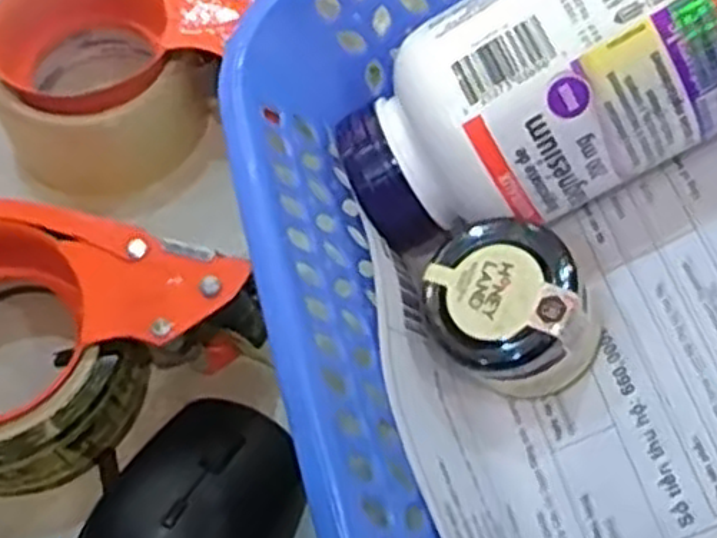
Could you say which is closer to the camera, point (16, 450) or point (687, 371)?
point (687, 371)

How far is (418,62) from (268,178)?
0.054 metres

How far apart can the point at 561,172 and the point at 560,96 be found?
0.021 metres

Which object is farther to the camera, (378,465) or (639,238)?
(639,238)

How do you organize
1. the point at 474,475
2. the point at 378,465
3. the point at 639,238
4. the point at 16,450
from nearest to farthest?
the point at 378,465 < the point at 474,475 < the point at 639,238 < the point at 16,450

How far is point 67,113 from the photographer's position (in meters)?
0.387

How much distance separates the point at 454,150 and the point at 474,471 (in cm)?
8.9

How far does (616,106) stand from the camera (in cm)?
23.3

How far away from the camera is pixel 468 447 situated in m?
0.249

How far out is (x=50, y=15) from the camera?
0.403 meters

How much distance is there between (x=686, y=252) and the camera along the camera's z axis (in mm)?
262

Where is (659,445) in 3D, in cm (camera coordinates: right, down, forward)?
(8.2, 4.8, 24.5)

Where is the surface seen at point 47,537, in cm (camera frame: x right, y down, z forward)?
(-11.8, 10.2, 33.7)

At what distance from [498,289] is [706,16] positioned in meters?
0.084

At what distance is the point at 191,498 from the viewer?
315 mm

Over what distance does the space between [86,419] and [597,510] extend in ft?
0.592

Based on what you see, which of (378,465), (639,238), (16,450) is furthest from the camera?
(16,450)

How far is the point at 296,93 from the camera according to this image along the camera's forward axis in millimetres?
281

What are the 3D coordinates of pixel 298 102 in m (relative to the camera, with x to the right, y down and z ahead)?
(-0.019, -0.052, 0.281)

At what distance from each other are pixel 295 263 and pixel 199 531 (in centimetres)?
12.6

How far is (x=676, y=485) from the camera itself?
0.238 metres

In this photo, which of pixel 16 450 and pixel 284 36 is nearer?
pixel 284 36

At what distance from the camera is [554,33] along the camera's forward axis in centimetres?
23.3
